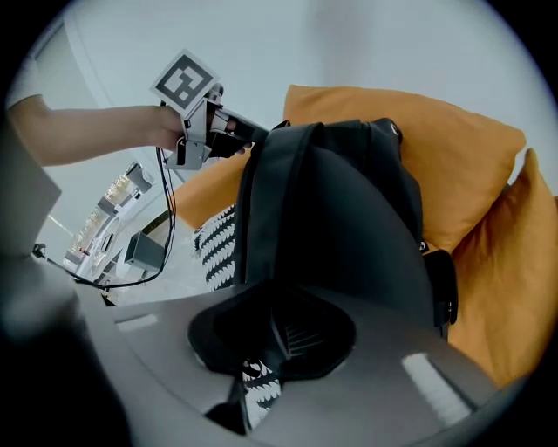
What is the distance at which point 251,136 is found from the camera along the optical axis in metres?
0.180

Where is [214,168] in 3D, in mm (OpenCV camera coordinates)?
(-239, -192, 437)

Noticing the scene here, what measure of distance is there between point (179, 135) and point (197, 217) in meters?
0.397

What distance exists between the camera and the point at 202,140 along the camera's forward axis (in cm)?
14.7

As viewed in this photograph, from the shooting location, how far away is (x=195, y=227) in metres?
0.494

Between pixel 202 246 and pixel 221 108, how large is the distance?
43.6cm

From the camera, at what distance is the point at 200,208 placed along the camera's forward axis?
1.494ft

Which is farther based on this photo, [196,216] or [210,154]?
[196,216]

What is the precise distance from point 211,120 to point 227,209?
36.6cm

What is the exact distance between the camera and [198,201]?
1.436ft

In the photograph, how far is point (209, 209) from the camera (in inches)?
18.53

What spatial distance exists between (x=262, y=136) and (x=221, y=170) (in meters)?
0.304

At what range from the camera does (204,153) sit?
17.3 cm

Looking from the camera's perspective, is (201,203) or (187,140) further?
(201,203)

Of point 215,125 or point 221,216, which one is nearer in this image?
point 215,125

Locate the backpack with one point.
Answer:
[341,218]

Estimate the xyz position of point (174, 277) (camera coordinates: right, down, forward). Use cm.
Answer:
(-114.7, 62.7, 115.9)

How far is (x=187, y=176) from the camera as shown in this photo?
104.8 centimetres
